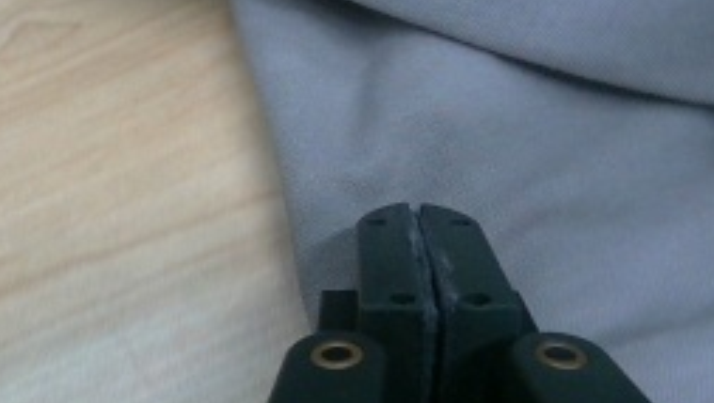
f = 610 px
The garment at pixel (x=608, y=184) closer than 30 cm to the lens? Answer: yes
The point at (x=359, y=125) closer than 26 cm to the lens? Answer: yes
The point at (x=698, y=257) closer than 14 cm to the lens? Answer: yes
